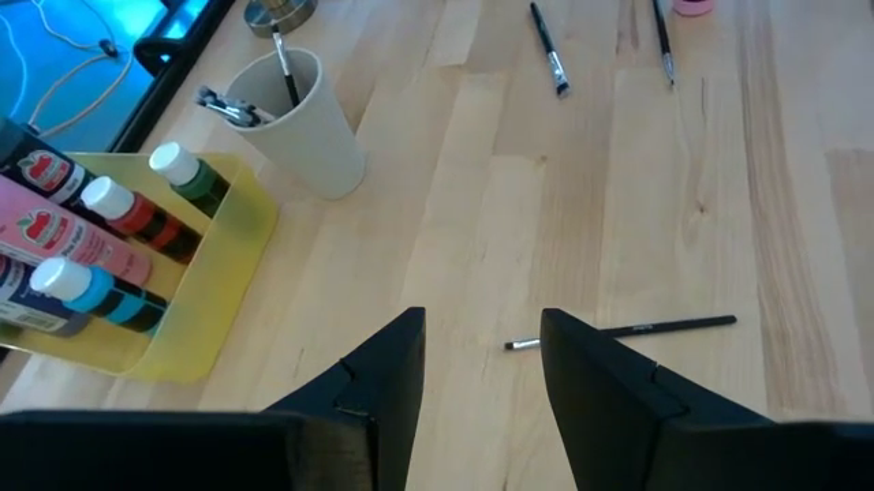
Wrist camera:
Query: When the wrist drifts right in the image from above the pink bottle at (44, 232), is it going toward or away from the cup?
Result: toward
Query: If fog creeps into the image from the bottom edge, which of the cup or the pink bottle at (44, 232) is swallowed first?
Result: the pink bottle
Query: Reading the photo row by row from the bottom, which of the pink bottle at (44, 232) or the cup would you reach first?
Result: the pink bottle
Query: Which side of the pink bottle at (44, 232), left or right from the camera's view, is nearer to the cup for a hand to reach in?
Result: right
